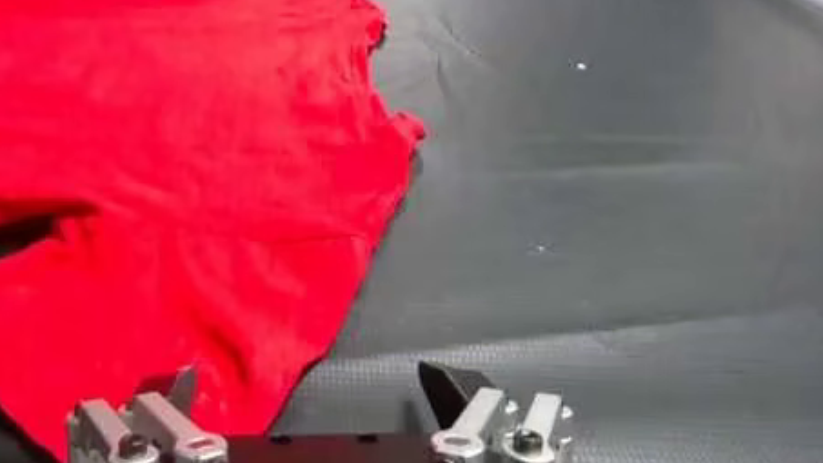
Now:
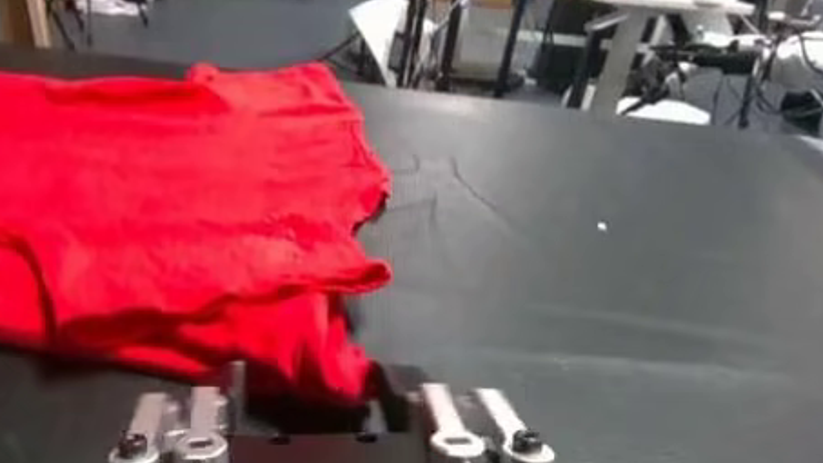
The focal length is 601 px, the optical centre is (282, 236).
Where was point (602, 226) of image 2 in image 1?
[581, 66]
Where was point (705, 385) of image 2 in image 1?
[661, 177]
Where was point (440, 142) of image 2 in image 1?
[429, 7]
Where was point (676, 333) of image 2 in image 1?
[639, 142]
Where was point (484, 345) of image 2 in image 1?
[494, 168]
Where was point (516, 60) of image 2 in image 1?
out of view
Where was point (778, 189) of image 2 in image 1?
[721, 17]
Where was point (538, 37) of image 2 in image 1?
out of view
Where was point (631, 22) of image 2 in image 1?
out of view
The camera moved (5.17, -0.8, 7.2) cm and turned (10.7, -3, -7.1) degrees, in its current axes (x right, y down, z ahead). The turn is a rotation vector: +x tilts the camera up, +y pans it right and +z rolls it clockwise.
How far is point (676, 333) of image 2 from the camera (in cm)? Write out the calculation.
Same point in image 1: (639, 142)
Lens distortion: small
Without the rotation = (639, 142) rotated by (-10.7, 3, 7.1) degrees = (683, 301)
Disparity in y = 301 - 333 = -32 px
Pixels from centre = 301 - 236 = 65 px
Depth = (focal length × move down - pixels from centre × move ahead) / disparity = (601 × (-0.8) - 65 × 7.2) / (-32) = (-480.8 - 468) / (-32) = -948.8 / (-32) = 29.6 cm
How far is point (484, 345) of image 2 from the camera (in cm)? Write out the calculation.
Same point in image 1: (494, 168)
Lens distortion: small
Without the rotation = (494, 168) rotated by (-10.7, 3, 7.1) degrees = (530, 309)
Disparity in x = 530 - 484 = 46 px
Pixels from centre = 530 - 282 = 248 px
Depth = (focal length × move right - pixels from centre × move ahead) / disparity = (601 × 5.17 - 248 × 7.2) / 46 = (3107.17 - 1785.6) / 46 = 1321.57 / 46 = 28.7 cm
